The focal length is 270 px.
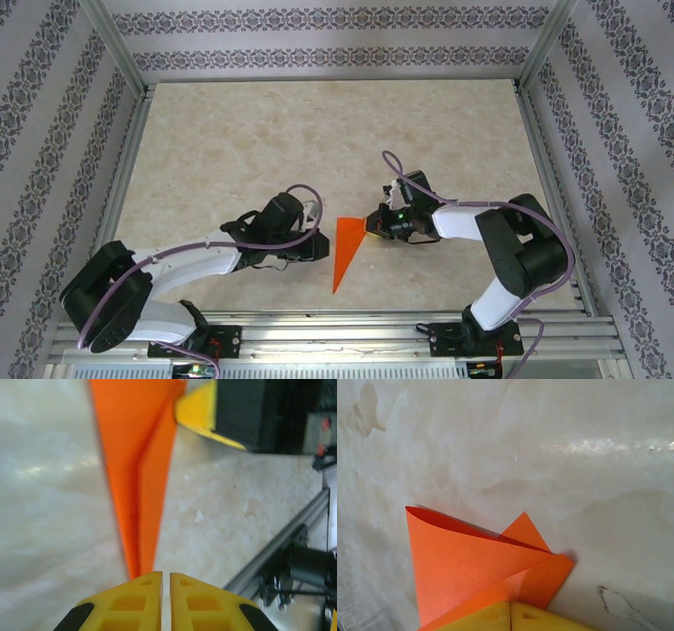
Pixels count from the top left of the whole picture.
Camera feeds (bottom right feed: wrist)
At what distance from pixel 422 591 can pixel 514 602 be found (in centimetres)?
7.3

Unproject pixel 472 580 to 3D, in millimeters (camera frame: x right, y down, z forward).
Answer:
(-13, 30, 105)

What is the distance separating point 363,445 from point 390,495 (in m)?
0.042

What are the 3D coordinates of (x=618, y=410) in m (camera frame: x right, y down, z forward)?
(0.024, -0.020, 0.057)

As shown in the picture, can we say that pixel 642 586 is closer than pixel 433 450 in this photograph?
Yes

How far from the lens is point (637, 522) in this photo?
59 mm

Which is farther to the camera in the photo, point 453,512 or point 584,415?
point 453,512

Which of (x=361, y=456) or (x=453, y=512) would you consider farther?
(x=361, y=456)

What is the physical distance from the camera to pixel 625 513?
2.37 inches

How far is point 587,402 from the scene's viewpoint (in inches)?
2.43

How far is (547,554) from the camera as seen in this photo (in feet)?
0.255

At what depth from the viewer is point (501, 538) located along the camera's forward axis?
92 millimetres

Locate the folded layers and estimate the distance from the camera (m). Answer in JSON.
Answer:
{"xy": [474, 566], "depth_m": 0.101}

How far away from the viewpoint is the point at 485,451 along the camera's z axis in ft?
0.294

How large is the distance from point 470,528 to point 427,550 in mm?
33

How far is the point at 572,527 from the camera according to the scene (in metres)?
0.071

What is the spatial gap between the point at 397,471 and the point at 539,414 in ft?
0.316

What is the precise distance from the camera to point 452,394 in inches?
3.78
